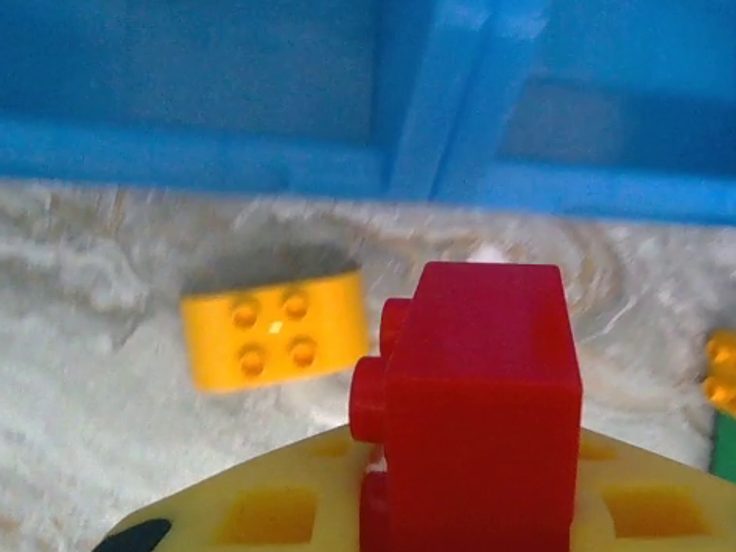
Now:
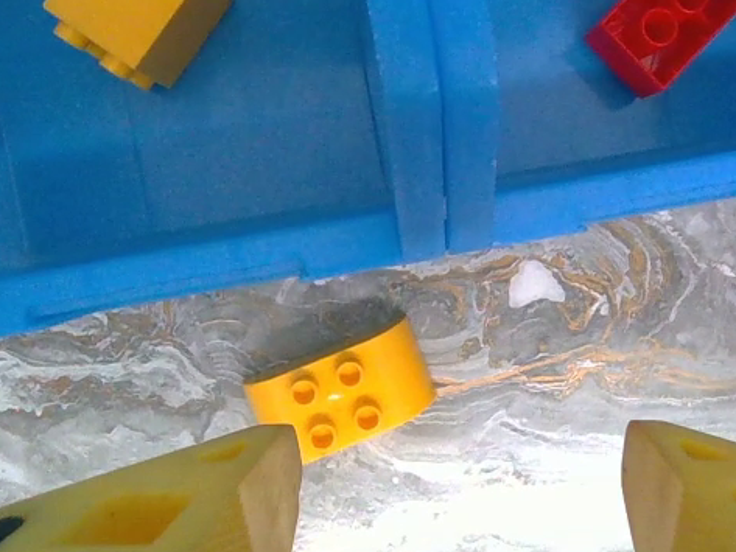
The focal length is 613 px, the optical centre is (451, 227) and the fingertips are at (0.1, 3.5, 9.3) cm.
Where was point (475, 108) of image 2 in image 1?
[508, 58]
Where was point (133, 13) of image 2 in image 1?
out of view
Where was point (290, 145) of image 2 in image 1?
[288, 74]
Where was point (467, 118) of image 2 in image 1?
[498, 67]
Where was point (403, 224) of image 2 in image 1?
[399, 161]
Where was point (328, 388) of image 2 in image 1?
[271, 318]
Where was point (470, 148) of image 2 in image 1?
[490, 99]
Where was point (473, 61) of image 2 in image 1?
[521, 12]
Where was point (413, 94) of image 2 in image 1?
[459, 24]
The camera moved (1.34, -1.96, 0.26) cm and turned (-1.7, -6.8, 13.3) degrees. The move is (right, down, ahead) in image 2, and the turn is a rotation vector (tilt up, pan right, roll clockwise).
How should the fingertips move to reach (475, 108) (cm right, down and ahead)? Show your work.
Match in image 1: (508, 58)
Lens distortion: small
Corrected for the turn = (508, 58) rotated by (1.7, 6.8, -13.3) degrees = (539, 18)
Disparity in y = 18 - 108 = -90 px
Pixels from centre = 18 - 227 = -209 px
Depth = (focal length × move down - pixels from centre × move ahead) / disparity = (613 × (-1.96) - (-209) × 0.26) / (-90) = (-1201.48 - (-54.34)) / (-90) = -1147.14 / (-90) = 12.7 cm
Right of the camera = (x - centre x) × depth / focal length = (475 - 451) × 12.7 / 613 = 0.5 cm
Down from the camera = (y - centre y) × depth / focal length = (108 - 227) × 12.7 / 613 = -2.5 cm
Offset = (right, down, depth) - fingertips = (0.5, -2.5, 12.7) - (0.1, 3.5, 9.3) = (0.4, -6.0, 3.4) cm
Between the fingers? no
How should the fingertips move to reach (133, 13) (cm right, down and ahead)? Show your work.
Match in image 1: out of view, so can't triangulate
Depth by eye ≈ 17.9 cm
Right of the camera ≈ -9.4 cm
Down from the camera ≈ -6.4 cm
Offset = (right, down, depth) - fingertips = (-9.4, -6.4, 17.9) - (0.1, 3.5, 9.3) = (-9.5, -9.9, 8.6) cm
Between the fingers? no
